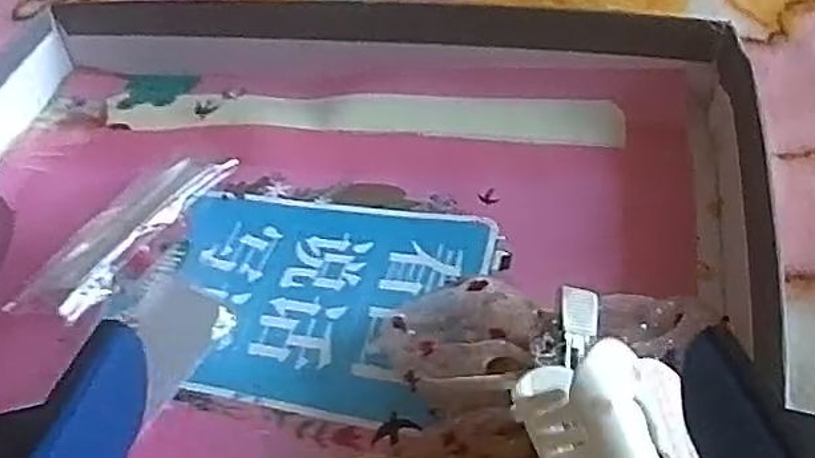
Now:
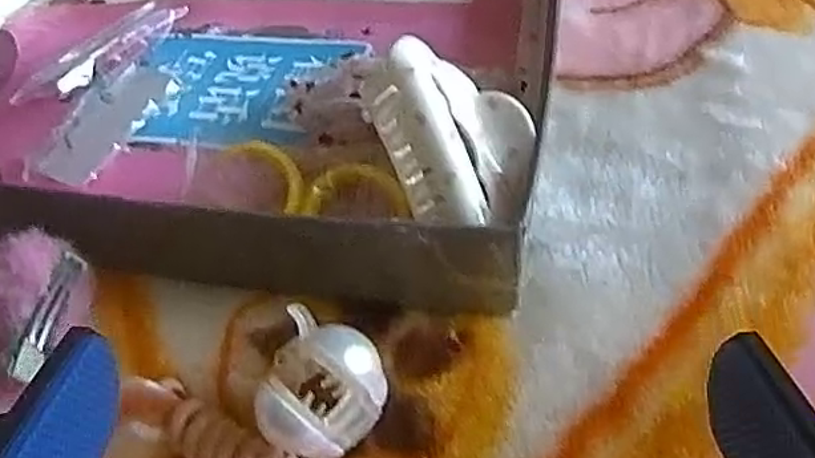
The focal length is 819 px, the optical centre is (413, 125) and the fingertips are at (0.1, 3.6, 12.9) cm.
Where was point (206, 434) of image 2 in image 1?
out of view
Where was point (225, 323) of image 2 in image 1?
out of view
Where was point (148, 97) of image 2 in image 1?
[190, 337]
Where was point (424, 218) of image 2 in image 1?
out of view
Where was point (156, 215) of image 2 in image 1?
out of view
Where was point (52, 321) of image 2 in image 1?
out of view
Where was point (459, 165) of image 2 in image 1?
out of view
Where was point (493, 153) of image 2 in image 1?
out of view
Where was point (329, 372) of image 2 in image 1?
out of view
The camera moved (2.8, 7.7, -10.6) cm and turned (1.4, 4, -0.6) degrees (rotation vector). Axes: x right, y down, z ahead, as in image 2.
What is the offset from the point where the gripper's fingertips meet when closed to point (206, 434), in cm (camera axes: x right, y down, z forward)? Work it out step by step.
In image 1: out of view, so can't triangulate
Depth by eye ≈ 21.4 cm
Right of the camera ≈ -5.8 cm
Down from the camera ≈ 8.7 cm
Offset = (right, down, depth) - fingertips = (-5.8, 8.7, 21.4) - (0.1, 3.6, 12.9) = (-5.9, 5.1, 8.5) cm
Is that point where the fingertips would close? no
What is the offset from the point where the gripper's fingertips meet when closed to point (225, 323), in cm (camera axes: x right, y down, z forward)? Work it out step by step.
In image 1: out of view, so can't triangulate
Depth by eye ≈ 25.6 cm
Right of the camera ≈ -6.1 cm
Down from the camera ≈ 6.4 cm
Offset = (right, down, depth) - fingertips = (-6.1, 6.4, 25.6) - (0.1, 3.6, 12.9) = (-6.2, 2.8, 12.7) cm
Is that point where the fingertips would close? no
